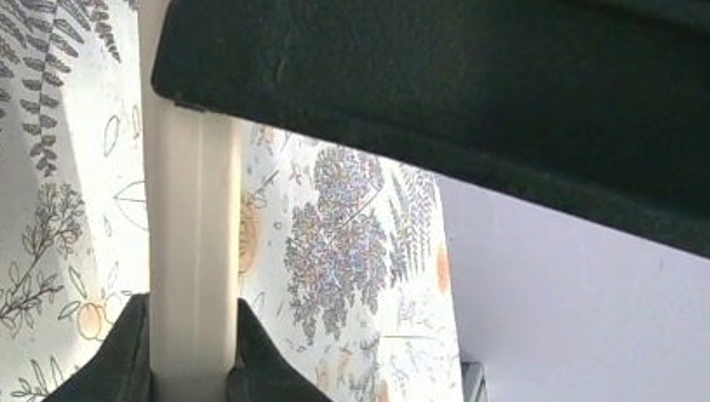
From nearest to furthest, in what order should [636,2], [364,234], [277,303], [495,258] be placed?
[636,2] → [277,303] → [364,234] → [495,258]

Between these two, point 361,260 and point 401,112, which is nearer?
point 401,112

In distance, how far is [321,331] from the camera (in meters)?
0.33

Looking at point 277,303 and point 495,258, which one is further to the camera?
point 495,258

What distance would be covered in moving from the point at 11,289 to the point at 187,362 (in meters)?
0.08

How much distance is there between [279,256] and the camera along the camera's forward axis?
11.52 inches

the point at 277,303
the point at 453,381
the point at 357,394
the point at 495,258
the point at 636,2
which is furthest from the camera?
the point at 495,258

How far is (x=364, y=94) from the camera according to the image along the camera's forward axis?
0.295ft

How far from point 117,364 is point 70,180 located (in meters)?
0.09

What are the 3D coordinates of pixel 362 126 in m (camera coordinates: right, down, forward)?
(0.000, -0.009, 0.090)

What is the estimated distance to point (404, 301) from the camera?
46.6cm

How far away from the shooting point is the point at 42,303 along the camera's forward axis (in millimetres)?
162

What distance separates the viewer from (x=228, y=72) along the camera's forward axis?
0.09 m

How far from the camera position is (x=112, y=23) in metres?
0.20

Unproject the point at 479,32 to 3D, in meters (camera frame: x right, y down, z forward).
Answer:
(0.014, -0.019, 0.092)

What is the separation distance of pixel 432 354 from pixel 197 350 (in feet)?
1.46

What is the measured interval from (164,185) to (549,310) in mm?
619

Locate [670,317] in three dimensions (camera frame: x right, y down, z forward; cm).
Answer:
(24.6, 9.4, 65.3)

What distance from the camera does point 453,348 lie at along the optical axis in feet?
1.95

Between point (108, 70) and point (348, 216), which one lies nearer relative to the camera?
point (108, 70)

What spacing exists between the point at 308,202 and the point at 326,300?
47 mm

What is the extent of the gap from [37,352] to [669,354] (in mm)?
602

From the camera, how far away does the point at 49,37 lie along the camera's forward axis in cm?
17.0
